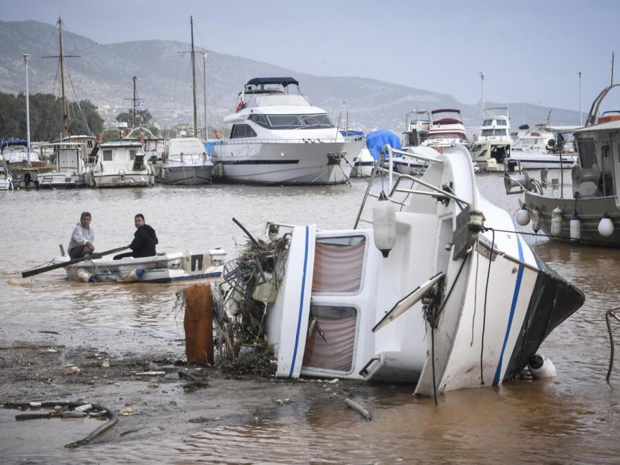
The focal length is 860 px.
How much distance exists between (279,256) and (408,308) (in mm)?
2181

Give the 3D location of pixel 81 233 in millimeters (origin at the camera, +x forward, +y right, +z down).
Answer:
(17053, -4551, 20)

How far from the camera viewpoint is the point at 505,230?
353 inches

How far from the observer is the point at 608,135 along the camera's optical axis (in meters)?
21.1

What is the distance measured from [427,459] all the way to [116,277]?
35.0ft

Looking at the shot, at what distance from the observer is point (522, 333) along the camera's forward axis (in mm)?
8849

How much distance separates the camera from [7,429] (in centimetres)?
734

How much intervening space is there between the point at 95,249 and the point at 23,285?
5996mm

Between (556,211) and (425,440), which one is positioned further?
(556,211)

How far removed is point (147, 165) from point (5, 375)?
45.6m

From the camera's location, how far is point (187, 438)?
23.6ft

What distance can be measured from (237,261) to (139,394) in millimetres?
2297

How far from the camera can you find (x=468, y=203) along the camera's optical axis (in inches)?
322

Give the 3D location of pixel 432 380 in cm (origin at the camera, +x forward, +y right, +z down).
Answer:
(832, 118, 142)

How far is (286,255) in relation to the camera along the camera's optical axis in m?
9.61

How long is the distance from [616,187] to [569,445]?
595 inches

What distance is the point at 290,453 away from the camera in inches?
273

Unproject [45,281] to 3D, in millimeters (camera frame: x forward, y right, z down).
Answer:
(17104, -5290, 989)

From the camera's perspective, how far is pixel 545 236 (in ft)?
74.4

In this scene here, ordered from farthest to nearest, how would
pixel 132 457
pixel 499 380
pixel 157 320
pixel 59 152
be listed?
pixel 59 152, pixel 157 320, pixel 499 380, pixel 132 457

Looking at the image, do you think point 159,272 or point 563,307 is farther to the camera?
point 159,272

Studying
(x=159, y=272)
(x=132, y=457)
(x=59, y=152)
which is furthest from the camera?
(x=59, y=152)

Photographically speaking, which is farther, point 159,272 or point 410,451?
point 159,272
